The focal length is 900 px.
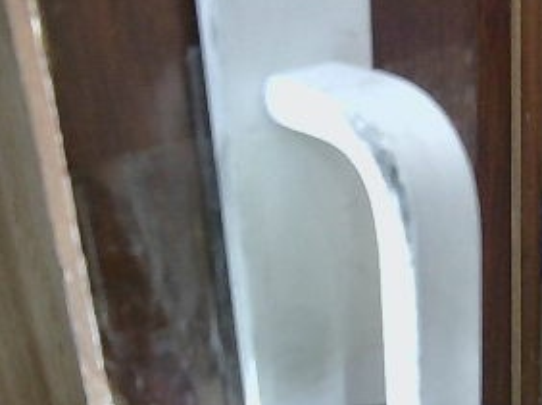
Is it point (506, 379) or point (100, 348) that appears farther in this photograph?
point (506, 379)

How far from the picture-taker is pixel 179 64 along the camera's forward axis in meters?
0.125

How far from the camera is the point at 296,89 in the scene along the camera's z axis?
123 millimetres

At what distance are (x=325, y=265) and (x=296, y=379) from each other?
0.77 inches

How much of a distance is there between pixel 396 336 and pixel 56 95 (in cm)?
5.5

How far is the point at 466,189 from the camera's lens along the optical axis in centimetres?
11.5

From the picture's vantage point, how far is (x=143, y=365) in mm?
137

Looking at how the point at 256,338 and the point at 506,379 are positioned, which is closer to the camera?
the point at 256,338

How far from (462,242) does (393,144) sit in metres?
0.016

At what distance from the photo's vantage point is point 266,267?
0.137 m

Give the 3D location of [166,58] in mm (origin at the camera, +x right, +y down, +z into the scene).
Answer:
(-14, -19, 125)

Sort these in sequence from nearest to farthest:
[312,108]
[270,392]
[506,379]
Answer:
[312,108]
[270,392]
[506,379]

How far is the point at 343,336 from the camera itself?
0.479ft

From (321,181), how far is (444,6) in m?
0.035

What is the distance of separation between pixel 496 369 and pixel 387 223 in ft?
0.583

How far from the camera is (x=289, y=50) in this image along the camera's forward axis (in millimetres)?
129

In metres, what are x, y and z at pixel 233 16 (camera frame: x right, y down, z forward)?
(-0.005, -0.025, 0.124)

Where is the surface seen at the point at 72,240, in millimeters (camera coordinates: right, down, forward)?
(-27, 5, 128)

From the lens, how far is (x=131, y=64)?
123 mm

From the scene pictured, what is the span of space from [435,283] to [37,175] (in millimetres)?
119

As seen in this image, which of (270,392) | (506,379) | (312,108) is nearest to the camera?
(312,108)

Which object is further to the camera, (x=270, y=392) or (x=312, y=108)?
(x=270, y=392)

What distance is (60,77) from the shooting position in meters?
0.120
